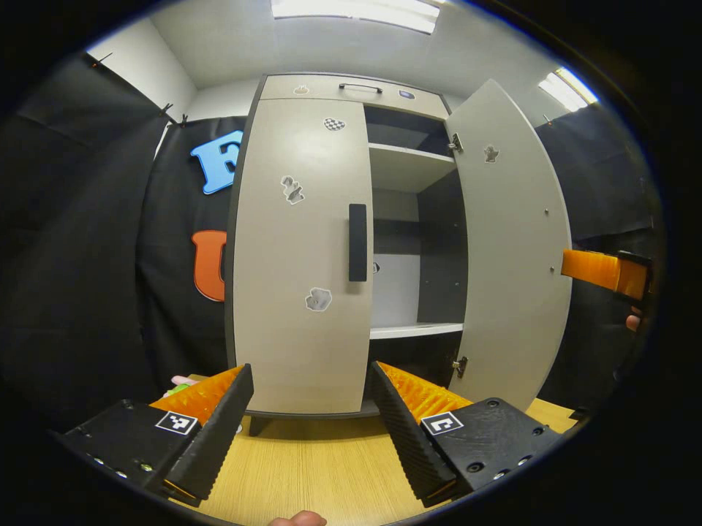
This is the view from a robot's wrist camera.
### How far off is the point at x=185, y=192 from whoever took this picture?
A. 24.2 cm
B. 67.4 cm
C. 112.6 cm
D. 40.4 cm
B. 67.4 cm

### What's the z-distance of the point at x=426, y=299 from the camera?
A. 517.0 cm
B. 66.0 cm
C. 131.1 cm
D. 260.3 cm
B. 66.0 cm

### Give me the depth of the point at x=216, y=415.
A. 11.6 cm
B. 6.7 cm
B. 6.7 cm

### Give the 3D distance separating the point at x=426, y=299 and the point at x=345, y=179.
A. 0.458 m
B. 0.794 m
A. 0.458 m

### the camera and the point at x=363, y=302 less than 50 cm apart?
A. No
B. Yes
B. Yes

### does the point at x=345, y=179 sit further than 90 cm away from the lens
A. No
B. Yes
A. No

